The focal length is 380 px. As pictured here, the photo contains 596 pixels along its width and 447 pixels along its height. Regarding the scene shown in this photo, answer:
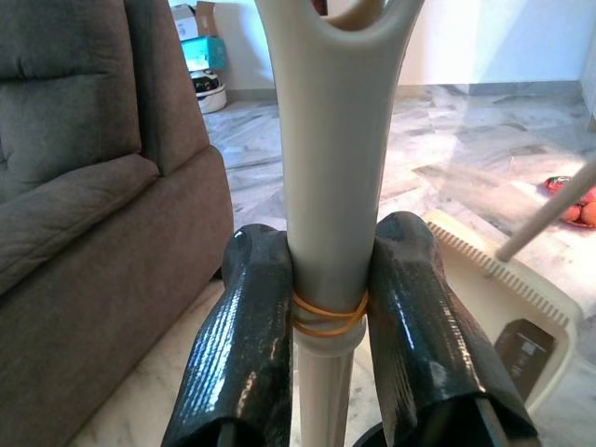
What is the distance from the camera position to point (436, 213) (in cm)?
47.2

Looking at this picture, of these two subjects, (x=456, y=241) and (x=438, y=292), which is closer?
(x=438, y=292)

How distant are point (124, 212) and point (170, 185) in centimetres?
13.0

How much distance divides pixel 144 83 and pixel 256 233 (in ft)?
2.911

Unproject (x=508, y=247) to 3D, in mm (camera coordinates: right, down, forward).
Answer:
(234, 29, 427)

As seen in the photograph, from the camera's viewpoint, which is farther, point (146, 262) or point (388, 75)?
point (146, 262)

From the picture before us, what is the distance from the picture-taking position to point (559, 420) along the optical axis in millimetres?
747

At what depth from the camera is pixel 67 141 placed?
0.804 m

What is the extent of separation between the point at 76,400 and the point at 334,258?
35.09 inches

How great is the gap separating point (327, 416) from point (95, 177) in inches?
31.52

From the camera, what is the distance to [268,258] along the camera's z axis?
0.264 ft

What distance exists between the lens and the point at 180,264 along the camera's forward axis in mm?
951

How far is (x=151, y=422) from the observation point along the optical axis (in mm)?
865

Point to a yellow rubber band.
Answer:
(334, 315)

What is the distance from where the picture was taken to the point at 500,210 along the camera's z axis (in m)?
1.331

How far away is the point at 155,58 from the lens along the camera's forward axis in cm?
85.3

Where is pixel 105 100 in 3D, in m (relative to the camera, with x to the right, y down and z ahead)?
(-0.413, -0.257, 0.797)

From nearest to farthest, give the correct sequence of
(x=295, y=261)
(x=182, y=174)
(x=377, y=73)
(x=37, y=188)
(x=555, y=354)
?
(x=377, y=73)
(x=295, y=261)
(x=555, y=354)
(x=37, y=188)
(x=182, y=174)
